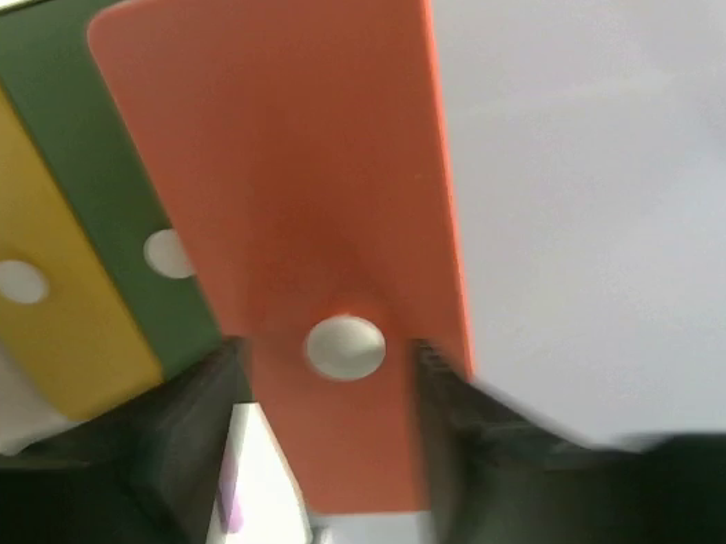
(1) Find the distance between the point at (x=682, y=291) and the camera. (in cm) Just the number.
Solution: 58.3
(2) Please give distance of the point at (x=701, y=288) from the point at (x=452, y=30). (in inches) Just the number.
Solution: 14.7
